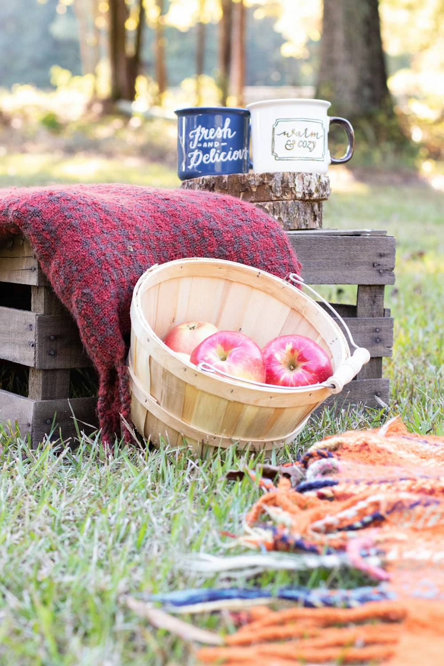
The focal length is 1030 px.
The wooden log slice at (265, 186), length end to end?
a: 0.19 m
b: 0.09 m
a: 0.19 m

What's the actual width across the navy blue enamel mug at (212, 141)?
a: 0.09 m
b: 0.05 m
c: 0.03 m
a: 0.09 m

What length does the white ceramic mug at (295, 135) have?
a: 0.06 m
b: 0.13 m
b: 0.13 m

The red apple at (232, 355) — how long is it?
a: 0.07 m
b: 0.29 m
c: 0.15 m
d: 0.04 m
a: 0.07 m

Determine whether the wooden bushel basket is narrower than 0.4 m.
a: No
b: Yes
b: Yes

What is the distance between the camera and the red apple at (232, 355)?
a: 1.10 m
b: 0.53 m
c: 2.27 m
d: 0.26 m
a: 1.10 m

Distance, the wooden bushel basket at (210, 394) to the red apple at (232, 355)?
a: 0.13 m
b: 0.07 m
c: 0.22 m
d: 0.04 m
b: 0.07 m

